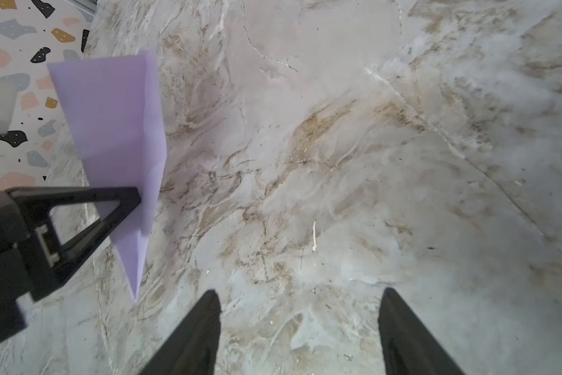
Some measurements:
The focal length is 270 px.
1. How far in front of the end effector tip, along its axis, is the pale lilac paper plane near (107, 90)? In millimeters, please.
That'd be 133 millimeters.
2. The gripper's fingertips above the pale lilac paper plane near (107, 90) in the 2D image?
No.
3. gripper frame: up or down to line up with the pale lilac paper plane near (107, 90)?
It's up in the gripper's frame.
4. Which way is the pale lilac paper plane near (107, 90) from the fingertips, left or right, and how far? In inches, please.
Around 5.4 inches left.
